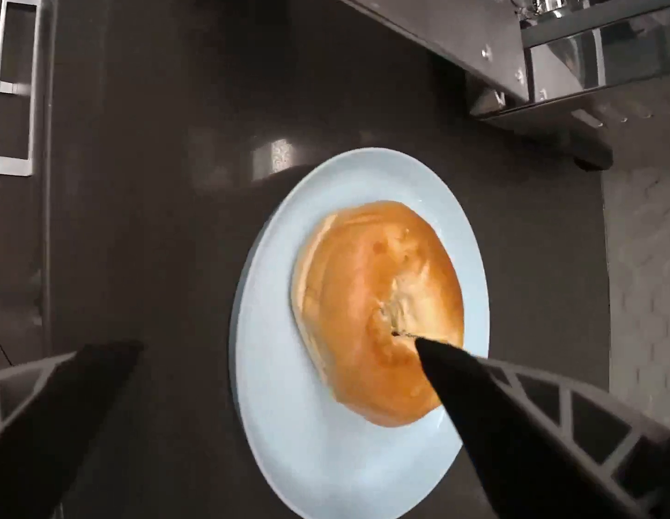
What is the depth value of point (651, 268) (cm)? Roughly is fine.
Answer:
I'd say 51 cm.
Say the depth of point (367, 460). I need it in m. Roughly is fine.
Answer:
About 0.23 m.
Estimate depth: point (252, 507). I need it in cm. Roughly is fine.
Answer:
It's 19 cm away.
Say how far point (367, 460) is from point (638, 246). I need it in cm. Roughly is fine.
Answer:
The distance is about 46 cm.
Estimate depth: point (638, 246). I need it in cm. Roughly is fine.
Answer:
Its depth is about 52 cm.
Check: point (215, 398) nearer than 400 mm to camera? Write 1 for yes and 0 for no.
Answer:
1
